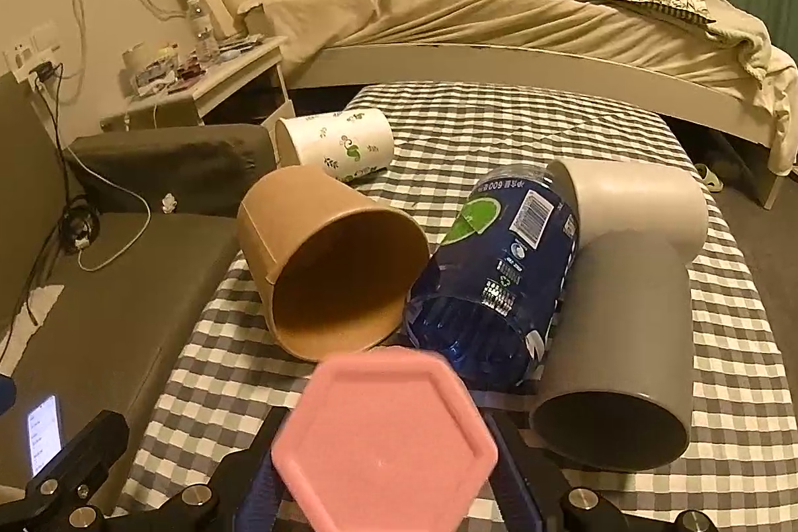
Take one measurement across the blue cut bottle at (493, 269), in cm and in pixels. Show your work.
Actual size ~ 6.2 cm
Edge pixels: (442, 239), (558, 308)
Apparent size = sqrt((558 - 442)**2 + (308 - 239)**2) = 135 px
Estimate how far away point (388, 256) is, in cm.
23.0
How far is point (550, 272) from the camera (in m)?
0.17
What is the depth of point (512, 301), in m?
0.16
